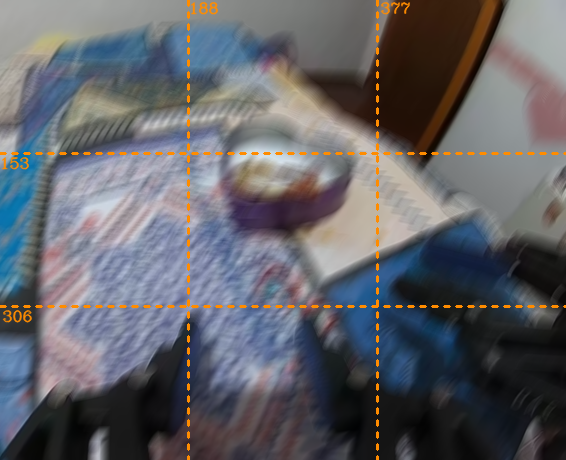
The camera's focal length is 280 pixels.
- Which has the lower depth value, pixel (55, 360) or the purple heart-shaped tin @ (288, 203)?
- pixel (55, 360)
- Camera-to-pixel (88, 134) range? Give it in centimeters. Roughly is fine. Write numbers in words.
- twenty-two centimetres
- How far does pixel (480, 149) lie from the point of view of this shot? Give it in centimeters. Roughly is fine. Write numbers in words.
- ninety-one centimetres
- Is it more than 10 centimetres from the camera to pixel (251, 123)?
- yep
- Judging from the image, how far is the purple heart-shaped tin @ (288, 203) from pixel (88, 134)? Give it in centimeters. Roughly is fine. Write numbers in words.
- twenty-one centimetres
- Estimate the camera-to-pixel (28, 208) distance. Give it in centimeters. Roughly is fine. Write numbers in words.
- fifteen centimetres
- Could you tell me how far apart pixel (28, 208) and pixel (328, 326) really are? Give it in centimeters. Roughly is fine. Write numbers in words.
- twenty-four centimetres
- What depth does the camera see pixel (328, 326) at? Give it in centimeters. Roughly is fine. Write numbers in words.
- fifteen centimetres
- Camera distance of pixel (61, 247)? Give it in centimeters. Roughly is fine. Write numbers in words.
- fifteen centimetres
